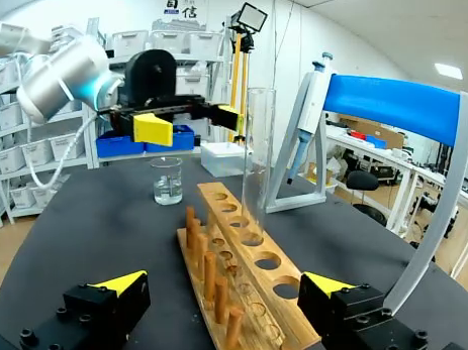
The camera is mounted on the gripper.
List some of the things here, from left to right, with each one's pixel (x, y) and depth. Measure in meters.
white storage bin: [59, 144]; 1.396 m
blue plastic bin: [108, 145]; 1.511 m
white storage bin: [132, 42]; 1.236 m
glass beaker: [168, 187]; 0.400 m
white storage bin: [173, 42]; 1.384 m
blue plastic bin: [183, 136]; 1.693 m
white storage bin: [185, 84]; 1.518 m
white storage bin: [200, 44]; 1.451 m
white storage bin: [221, 159]; 0.547 m
black office chair: [362, 181]; 1.309 m

